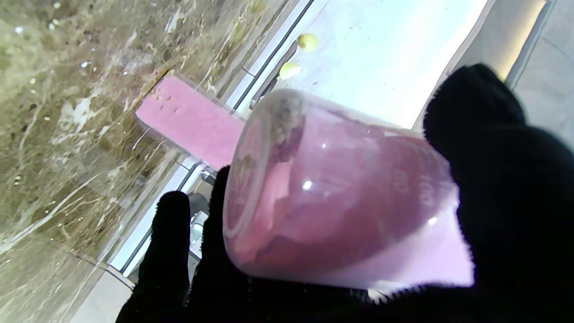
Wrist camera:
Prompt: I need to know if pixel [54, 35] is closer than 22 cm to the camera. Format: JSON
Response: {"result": true}

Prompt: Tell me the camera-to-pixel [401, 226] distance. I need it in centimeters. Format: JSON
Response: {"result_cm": 7.9}

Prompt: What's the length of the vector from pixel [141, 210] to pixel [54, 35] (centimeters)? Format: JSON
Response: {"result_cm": 37.0}

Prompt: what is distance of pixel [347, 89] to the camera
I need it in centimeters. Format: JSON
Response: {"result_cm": 50.6}

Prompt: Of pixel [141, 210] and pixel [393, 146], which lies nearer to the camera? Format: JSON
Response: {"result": "pixel [393, 146]"}

